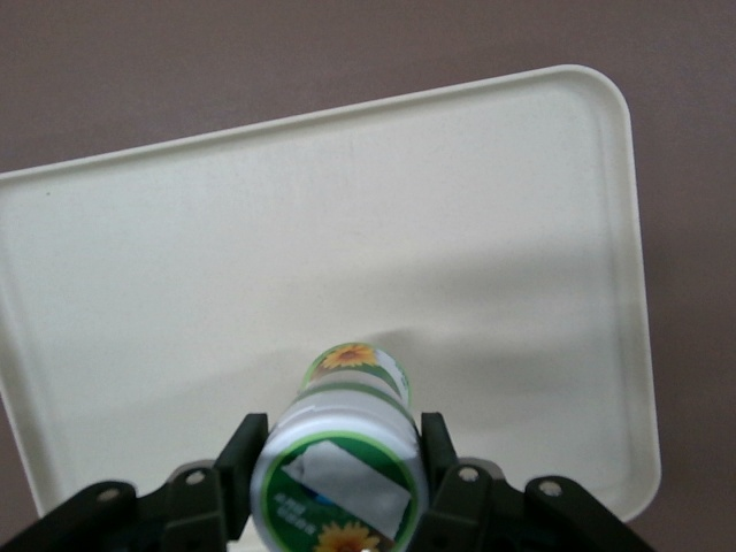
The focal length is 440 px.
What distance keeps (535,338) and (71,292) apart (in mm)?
286

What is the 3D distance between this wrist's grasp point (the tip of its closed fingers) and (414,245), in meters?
0.132

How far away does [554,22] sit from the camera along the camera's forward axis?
241 millimetres

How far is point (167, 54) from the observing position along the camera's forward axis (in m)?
0.252

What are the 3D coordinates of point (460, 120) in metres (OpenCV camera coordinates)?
(0.049, -0.088, 0.249)

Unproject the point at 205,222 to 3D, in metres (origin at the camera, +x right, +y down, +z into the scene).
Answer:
(-0.100, -0.032, 0.263)

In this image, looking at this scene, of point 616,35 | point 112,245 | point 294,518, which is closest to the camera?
point 294,518

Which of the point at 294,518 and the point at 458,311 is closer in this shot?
the point at 294,518

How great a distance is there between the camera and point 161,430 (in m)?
0.284

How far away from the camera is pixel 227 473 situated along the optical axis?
0.111 meters

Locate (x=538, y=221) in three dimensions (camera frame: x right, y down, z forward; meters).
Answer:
(0.095, -0.032, 0.255)

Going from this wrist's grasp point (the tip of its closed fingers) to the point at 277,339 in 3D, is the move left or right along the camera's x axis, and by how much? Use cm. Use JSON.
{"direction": "left", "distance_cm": 4.9}

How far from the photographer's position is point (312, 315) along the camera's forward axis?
26.9cm

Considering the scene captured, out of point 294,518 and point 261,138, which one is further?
point 261,138

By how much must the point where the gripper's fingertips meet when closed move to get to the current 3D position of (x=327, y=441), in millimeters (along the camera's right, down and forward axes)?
(-3, -6, -28)

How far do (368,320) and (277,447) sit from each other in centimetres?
14.4

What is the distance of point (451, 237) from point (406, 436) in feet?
0.492

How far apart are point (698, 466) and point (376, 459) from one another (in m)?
0.260

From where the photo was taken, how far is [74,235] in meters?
0.268

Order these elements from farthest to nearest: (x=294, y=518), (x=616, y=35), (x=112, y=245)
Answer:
(x=112, y=245) > (x=616, y=35) > (x=294, y=518)

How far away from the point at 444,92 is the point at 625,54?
0.334 feet

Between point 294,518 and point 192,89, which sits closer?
point 294,518

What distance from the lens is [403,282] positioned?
0.264m

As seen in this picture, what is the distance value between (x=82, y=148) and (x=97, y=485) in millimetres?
231

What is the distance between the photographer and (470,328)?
0.266 metres

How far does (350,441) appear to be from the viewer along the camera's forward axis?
126 millimetres

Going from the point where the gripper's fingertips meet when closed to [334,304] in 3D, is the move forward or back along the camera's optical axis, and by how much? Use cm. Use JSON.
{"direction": "forward", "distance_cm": 11.2}
